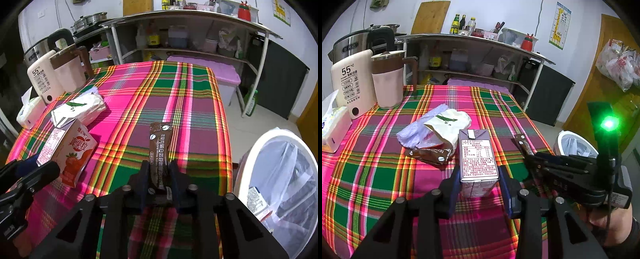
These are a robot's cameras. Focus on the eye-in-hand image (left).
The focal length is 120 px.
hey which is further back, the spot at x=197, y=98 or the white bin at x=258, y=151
the spot at x=197, y=98
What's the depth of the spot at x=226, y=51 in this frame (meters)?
0.674m
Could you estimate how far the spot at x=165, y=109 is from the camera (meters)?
0.182m
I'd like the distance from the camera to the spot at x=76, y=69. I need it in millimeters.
239mm
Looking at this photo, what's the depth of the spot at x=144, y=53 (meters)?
1.018m
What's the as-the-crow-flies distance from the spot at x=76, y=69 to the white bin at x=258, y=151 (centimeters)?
41.5cm
